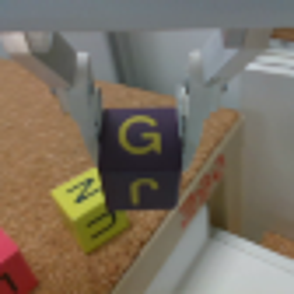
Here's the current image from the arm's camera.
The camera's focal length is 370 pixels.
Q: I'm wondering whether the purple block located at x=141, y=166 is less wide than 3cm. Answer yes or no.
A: no
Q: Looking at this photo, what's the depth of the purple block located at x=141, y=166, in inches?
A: Maybe 7.3in.
